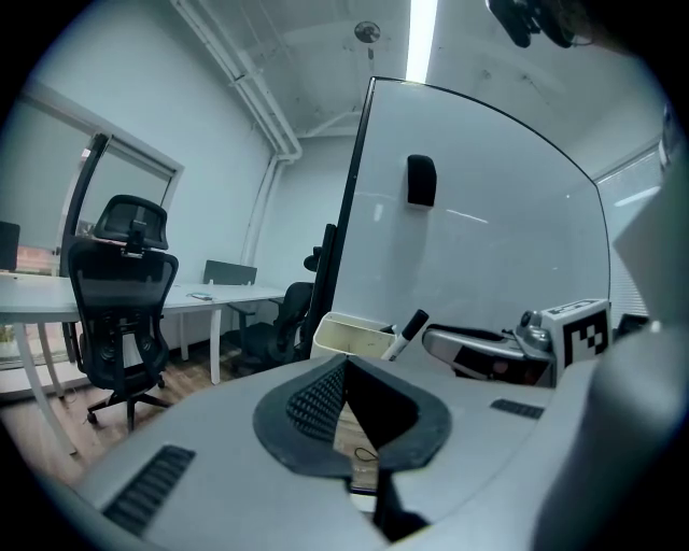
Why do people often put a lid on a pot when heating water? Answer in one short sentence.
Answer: A lid keeps the heat in, so the water boils faster.
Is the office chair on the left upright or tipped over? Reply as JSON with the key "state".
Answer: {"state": "upright"}
Which is closer to the camera if you compare the spot located at x=350, y=336 and the spot located at x=405, y=336?
Answer: The spot located at x=405, y=336.
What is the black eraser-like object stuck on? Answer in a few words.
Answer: On the whiteboard
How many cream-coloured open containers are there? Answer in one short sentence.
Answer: There is one cream-coloured open container.
